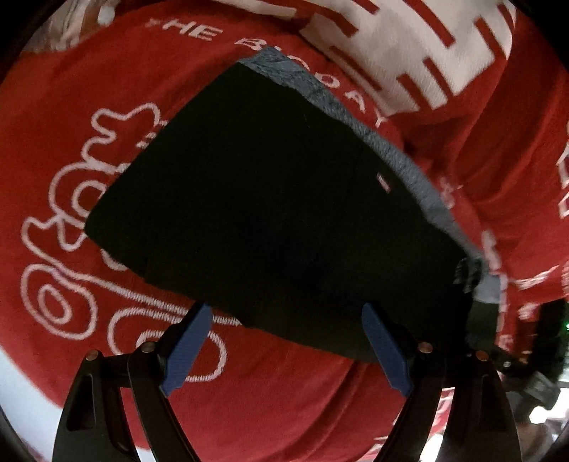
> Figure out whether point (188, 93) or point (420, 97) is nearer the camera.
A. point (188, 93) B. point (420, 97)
A
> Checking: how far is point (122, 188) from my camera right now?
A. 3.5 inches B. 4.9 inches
A
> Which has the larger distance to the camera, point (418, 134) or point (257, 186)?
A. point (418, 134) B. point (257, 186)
A
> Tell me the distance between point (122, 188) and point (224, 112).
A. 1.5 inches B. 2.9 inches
B
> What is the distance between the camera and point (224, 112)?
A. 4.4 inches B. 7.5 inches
A
